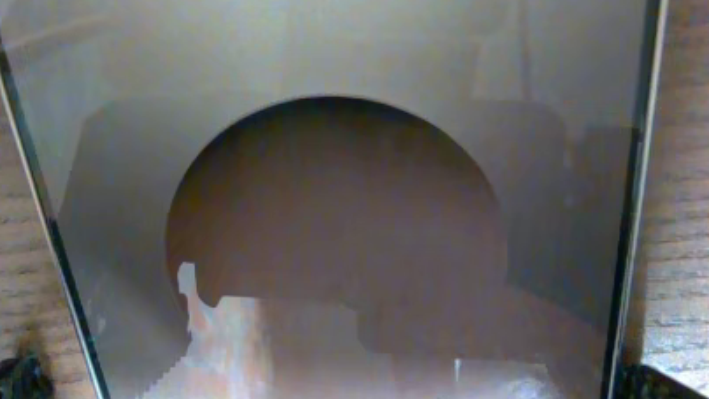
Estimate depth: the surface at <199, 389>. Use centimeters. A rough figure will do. about 9cm
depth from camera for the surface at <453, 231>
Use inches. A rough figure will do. about 3in
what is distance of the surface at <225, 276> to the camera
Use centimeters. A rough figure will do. about 8cm
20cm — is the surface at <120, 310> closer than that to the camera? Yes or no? yes
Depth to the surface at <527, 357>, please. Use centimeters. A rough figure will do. about 9cm
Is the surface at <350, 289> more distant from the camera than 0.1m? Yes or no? no
